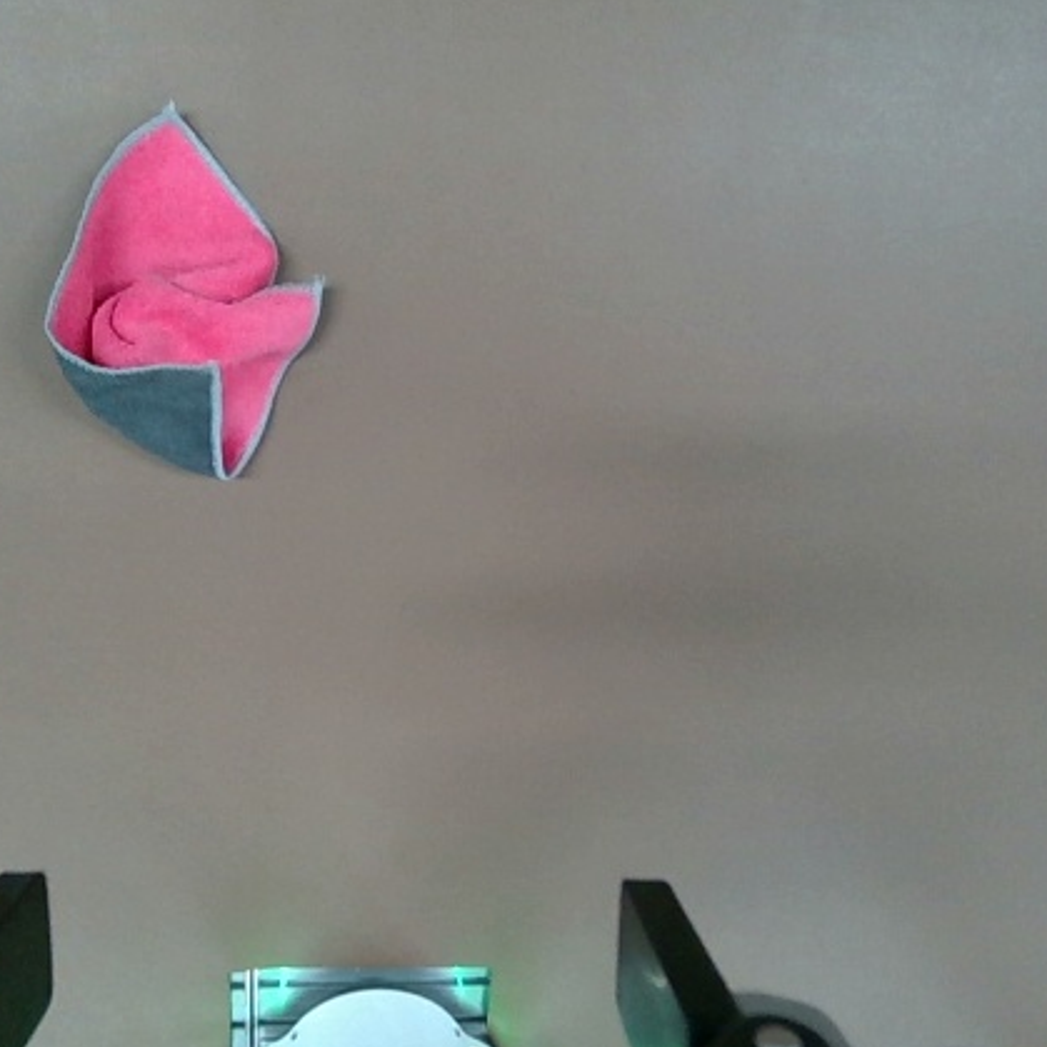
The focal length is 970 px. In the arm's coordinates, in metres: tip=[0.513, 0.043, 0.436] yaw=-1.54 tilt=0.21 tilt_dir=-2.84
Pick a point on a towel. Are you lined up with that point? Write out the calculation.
Towel: at (178, 338)
Spot straight below the gripper: (337, 417)
Error right in the picture ≈ -0.083 m
Error up in the picture ≈ 0.053 m
Picture right, in the arm's axes = (cos(yaw), sin(yaw)) = (cos(-1.54), sin(-1.54)) = (0.031, -1.000)
Picture up, in the arm's axes = (-sin(yaw), cos(yaw)) = (1.000, 0.031)
Move = error right × picture right + error up × picture up = -0.083 × (0.031, -1.000) + 0.053 × (1.000, 0.031) = (0.050, 0.085) m
Target = tip + move = (0.513, 0.043) + (0.050, 0.085) = (0.563, 0.128) m
Distance to move = √(0.050² + 0.085²) = 0.099 m
Lined up (within 0.02 m)? 0.099 ≥ 0.02, so no
